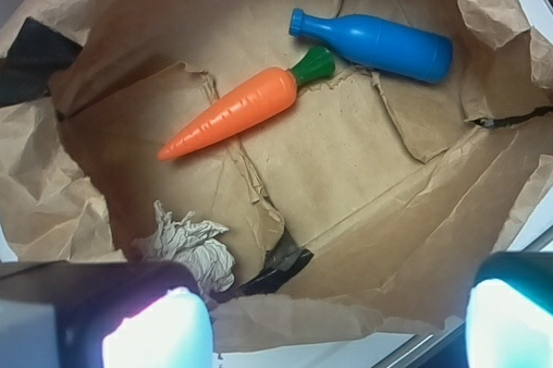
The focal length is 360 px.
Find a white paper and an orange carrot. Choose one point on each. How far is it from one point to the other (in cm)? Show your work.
White paper: at (193, 247), depth ≈ 20.2 cm
Orange carrot: at (231, 112), depth ≈ 22.1 cm
Gap across the image ≈ 8.1 cm
Depth gap = 22.1 - 20.2 = 1.9 cm
Distance = √(gap across the image² + depth gap²) = √(8.1² + 1.9²) = 8.3 cm
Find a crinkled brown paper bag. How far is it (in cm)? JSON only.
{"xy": [507, 167], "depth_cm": 17.0}
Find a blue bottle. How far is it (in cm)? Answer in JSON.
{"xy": [377, 43], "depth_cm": 23.4}
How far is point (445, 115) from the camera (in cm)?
26.4
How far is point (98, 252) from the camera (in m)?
0.13
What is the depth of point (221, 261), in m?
0.21
